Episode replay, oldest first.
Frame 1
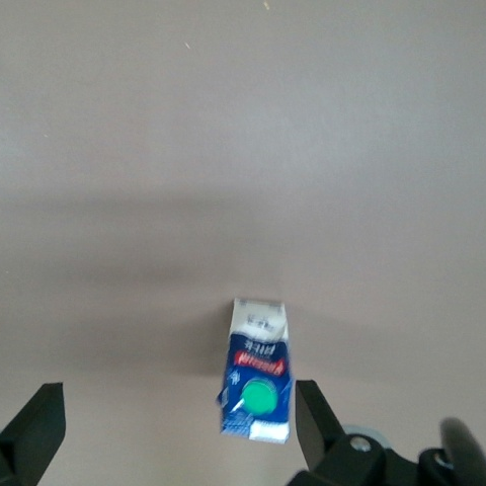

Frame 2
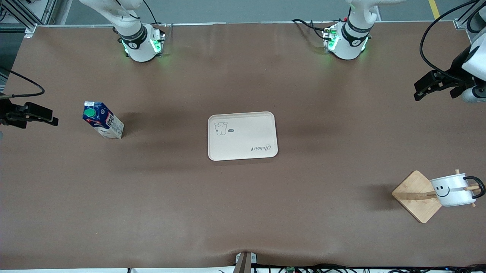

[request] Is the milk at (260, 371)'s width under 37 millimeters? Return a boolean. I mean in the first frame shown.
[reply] false
